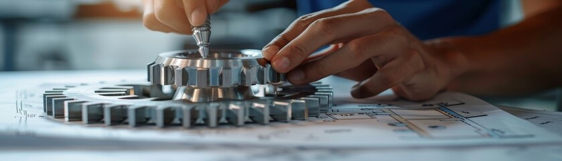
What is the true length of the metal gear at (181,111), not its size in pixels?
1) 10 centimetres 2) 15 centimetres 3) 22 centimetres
3)
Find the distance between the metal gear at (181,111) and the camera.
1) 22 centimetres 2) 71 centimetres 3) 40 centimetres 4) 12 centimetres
2)
